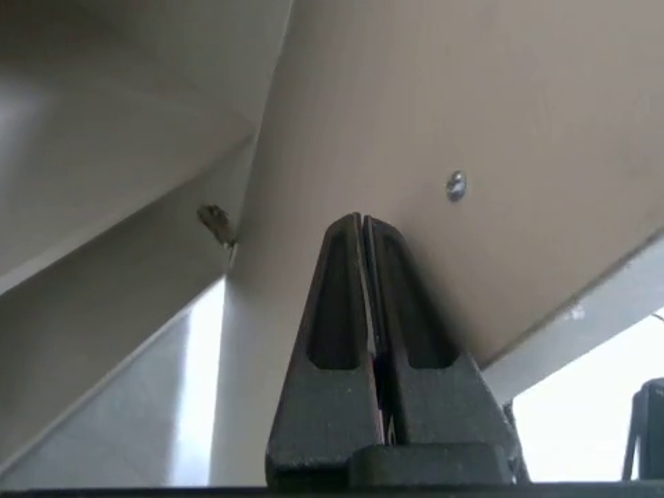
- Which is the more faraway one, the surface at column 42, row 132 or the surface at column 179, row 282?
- The surface at column 179, row 282
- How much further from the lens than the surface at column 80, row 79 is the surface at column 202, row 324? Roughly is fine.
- 32 centimeters
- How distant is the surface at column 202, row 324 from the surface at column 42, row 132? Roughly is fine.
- 45 centimeters
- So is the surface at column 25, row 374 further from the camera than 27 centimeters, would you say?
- Yes
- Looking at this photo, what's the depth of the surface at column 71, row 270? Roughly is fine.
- 60 centimeters
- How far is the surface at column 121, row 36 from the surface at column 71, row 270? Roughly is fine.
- 31 centimeters
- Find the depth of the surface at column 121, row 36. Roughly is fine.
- 53 centimeters
